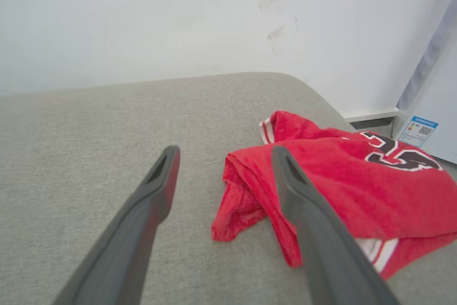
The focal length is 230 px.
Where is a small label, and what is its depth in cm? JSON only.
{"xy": [417, 130], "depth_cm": 77.5}
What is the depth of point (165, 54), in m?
0.563
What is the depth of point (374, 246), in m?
0.179
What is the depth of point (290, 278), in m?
0.178
